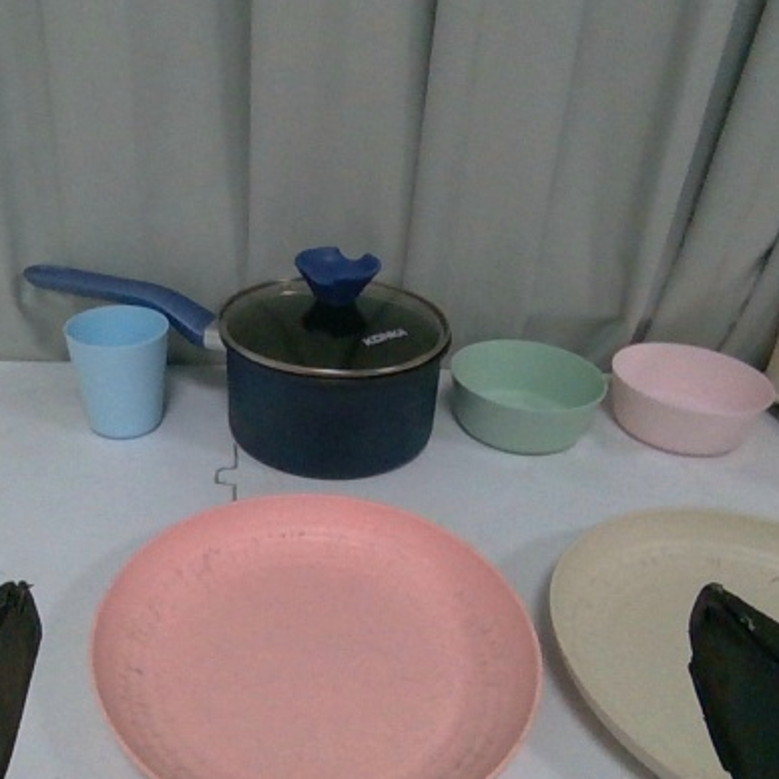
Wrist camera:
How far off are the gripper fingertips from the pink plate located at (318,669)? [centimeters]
33.8 cm.
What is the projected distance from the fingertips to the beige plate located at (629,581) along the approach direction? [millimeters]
282 mm.
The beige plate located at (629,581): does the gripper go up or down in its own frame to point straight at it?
Down.
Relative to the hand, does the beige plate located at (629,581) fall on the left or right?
Right.
